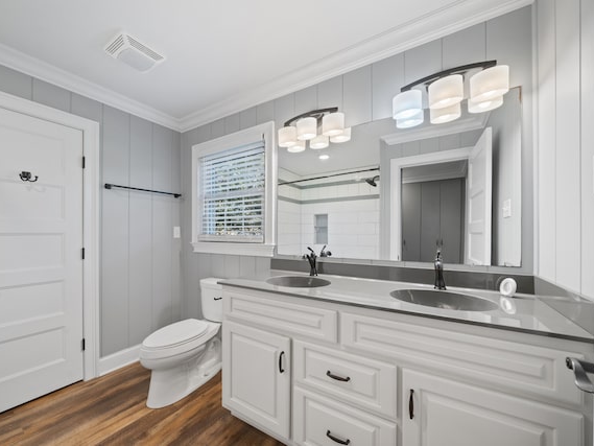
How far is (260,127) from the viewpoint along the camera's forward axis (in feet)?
7.37

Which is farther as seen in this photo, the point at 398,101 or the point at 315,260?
the point at 315,260

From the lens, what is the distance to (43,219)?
195 cm

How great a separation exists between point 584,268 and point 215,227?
250 cm

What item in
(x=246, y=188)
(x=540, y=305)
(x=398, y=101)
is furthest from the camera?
(x=246, y=188)

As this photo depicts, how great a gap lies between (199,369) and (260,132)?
1991mm

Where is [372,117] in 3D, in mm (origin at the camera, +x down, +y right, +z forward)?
(-700, 503, 1730)

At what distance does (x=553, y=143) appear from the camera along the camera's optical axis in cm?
104

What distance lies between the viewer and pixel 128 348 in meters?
2.40

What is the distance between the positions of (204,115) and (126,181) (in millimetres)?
940

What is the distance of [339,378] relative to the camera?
1.18 metres

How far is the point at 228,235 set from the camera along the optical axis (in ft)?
8.18

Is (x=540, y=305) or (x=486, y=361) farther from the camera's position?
(x=540, y=305)

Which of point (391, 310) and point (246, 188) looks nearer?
point (391, 310)

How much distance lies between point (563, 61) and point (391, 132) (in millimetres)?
789

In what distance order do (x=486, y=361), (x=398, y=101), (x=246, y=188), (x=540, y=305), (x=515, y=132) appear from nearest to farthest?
(x=486, y=361) → (x=540, y=305) → (x=515, y=132) → (x=398, y=101) → (x=246, y=188)

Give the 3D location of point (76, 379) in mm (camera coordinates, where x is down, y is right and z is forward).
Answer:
(1214, -1701, 2095)

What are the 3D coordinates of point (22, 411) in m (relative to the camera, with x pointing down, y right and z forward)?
(1.24, -1.80, 1.79)

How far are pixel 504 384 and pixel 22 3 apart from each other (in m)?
2.77

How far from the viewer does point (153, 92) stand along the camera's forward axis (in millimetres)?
2268

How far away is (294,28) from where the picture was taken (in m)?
1.56

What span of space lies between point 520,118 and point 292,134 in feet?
4.48

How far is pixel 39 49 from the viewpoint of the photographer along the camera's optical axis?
1776mm
